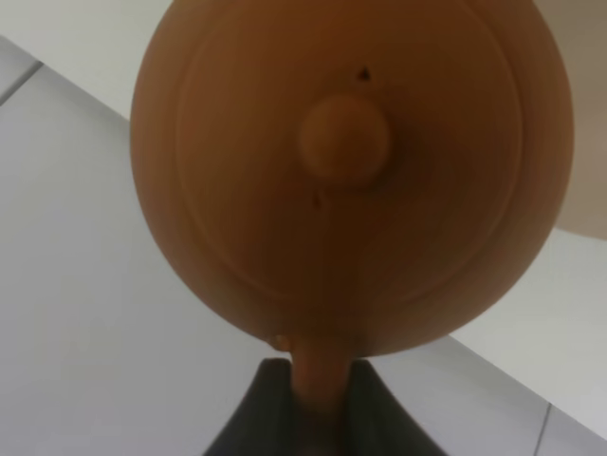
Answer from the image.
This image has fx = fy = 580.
Prompt: Is pixel <162, 326> less than 12 centimetres out from the lens? Write 1 for yes and 0 for no.
Response: 0

Prompt: Depth to pixel <73, 192>, please. (in centimeters) Digits only.
Response: 29.6

Prompt: Could you check if pixel <90, 326> is closer to the camera than 50 centimetres? Write 1 for yes and 0 for no.
Response: 1

